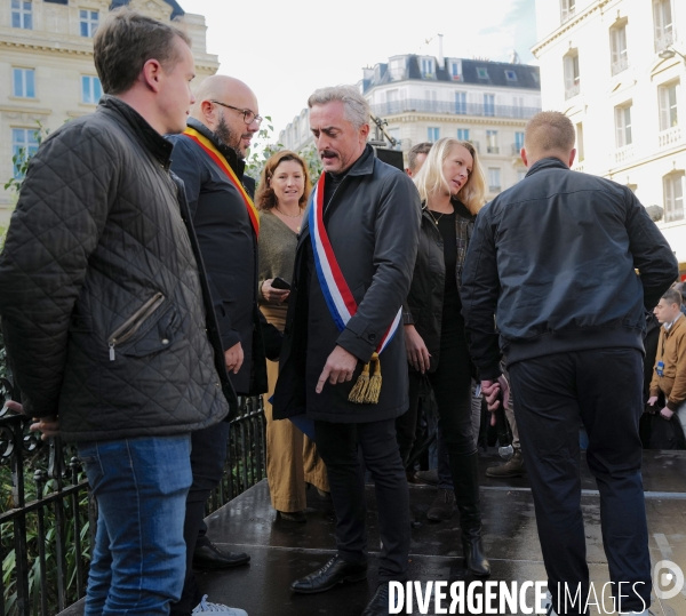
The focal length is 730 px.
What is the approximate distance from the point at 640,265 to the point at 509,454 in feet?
10.7

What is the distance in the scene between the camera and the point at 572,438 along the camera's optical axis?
9.07ft

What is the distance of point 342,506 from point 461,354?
94 cm

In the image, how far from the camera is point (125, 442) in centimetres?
186

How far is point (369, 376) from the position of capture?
2910mm

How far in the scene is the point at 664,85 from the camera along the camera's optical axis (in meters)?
25.9

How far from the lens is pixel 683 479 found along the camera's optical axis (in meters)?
4.99

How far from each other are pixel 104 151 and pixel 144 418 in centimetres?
68

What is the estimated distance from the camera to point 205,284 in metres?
2.21

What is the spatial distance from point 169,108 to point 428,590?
2.24m

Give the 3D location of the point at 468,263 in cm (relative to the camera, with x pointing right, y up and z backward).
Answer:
(53, 19, -309)

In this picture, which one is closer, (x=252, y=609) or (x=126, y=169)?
(x=126, y=169)

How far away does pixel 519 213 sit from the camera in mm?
2854

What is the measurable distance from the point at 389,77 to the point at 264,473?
61.6 metres

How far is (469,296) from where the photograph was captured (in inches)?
122

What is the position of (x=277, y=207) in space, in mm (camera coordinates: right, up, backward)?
(-432, 662, -4777)

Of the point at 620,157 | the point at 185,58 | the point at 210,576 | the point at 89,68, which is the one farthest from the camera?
the point at 89,68

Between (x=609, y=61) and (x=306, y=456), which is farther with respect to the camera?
(x=609, y=61)

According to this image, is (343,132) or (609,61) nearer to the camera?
(343,132)

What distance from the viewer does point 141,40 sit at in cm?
205

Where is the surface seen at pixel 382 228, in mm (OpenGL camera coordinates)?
(160, 324, -2939)

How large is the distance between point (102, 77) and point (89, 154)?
1.39 feet

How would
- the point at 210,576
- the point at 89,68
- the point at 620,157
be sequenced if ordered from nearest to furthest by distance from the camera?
the point at 210,576 → the point at 620,157 → the point at 89,68
